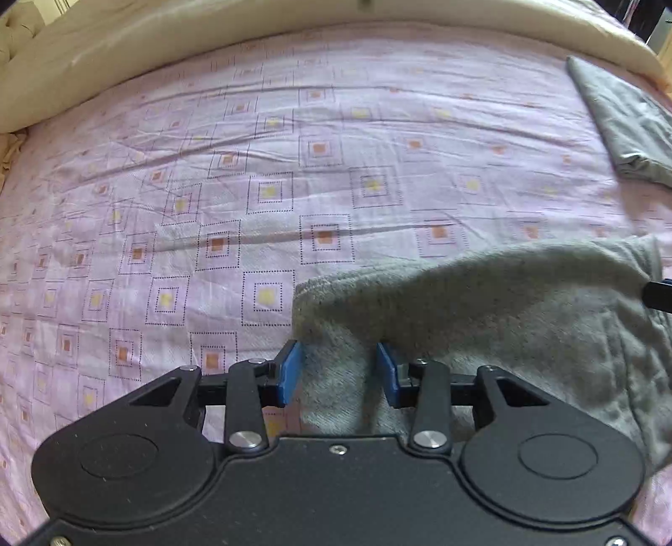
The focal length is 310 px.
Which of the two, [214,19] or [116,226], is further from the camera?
[214,19]

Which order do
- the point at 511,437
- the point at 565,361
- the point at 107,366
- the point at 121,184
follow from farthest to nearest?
the point at 121,184 → the point at 107,366 → the point at 565,361 → the point at 511,437

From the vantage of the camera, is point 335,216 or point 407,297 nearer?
point 407,297

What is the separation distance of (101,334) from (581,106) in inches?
23.58

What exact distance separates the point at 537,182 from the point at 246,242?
0.26 m

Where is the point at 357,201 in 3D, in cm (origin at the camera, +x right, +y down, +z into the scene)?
(1.4, -5.6, 23.3)

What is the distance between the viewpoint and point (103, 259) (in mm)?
232

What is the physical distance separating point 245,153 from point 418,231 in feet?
0.55

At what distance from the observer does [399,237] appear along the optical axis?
21.9 centimetres

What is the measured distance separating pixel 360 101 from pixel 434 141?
0.09 m

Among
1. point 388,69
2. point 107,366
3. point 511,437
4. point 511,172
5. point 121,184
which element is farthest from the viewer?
point 388,69

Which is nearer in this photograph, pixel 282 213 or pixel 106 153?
pixel 282 213

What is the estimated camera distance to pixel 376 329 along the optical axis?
15.0 centimetres

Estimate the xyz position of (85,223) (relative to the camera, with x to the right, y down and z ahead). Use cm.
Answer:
(-27.2, -5.5, 25.1)

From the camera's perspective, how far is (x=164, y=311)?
20.8 centimetres

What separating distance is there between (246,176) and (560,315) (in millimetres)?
253

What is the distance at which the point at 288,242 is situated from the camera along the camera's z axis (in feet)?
0.73

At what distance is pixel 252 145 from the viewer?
0.865 feet

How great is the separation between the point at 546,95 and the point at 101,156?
0.57m

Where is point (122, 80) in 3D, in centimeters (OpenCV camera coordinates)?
(-37.4, -33.5, 36.3)

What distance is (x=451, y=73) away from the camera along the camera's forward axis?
0.30m

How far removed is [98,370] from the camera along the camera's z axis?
0.19 m

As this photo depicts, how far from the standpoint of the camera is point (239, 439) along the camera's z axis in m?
0.06
